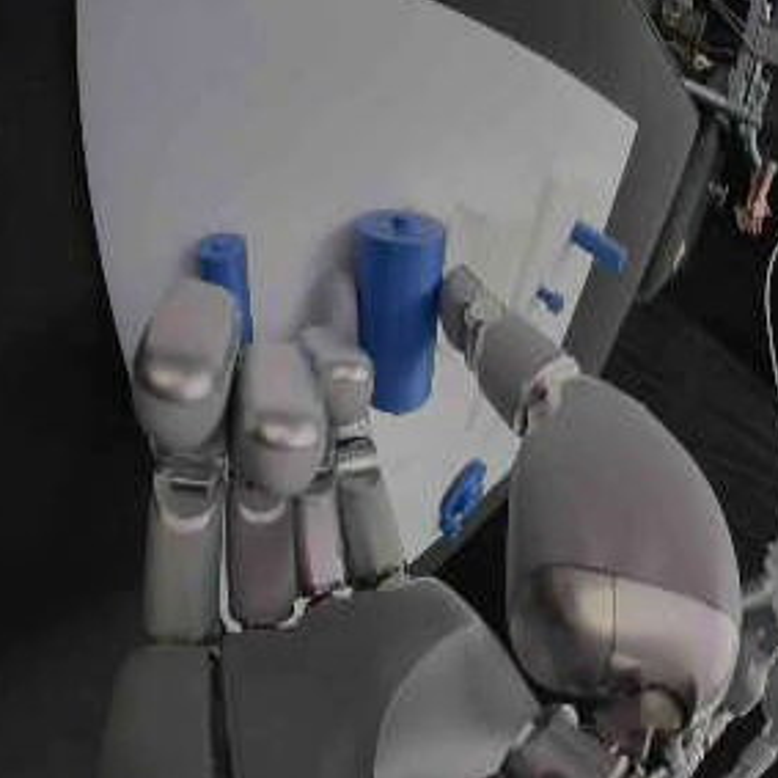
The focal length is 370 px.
The breadth of the blue cylinder at (399, 254) is about 1.2 inches.
Along the camera's viewing axis, the blue cylinder at (399, 254) is 4.7 inches out.
